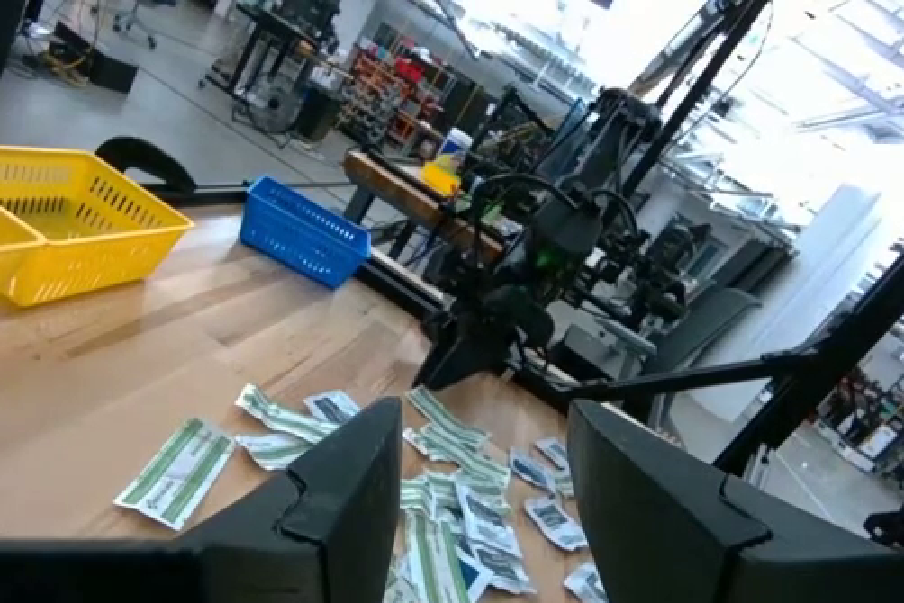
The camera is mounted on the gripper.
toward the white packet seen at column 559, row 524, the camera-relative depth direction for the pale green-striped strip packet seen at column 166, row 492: farther
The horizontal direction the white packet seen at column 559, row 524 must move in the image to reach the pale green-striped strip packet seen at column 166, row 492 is left.
